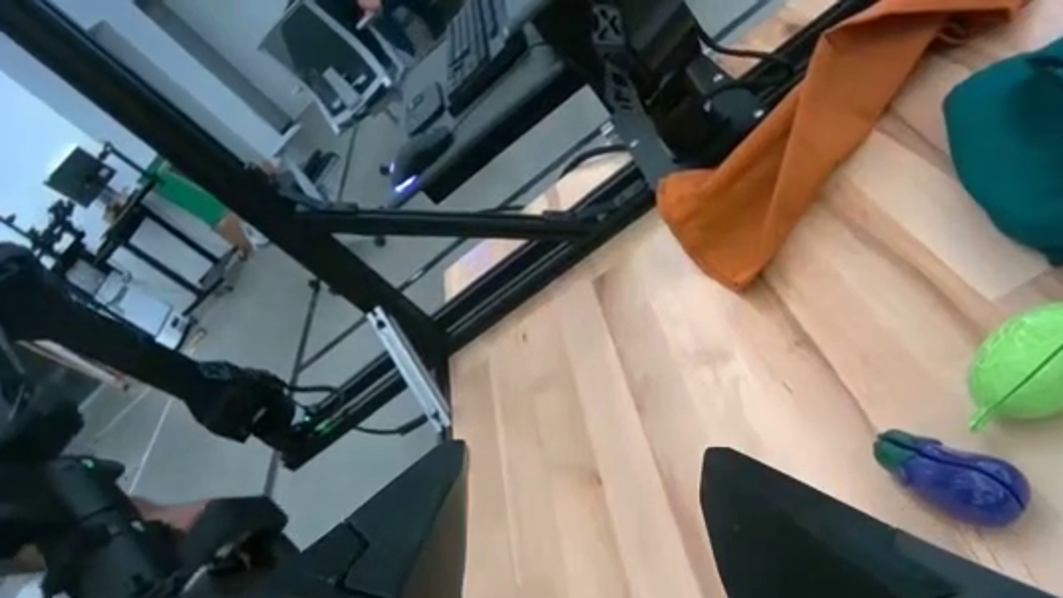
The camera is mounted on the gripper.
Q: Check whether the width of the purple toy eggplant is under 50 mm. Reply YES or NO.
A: YES
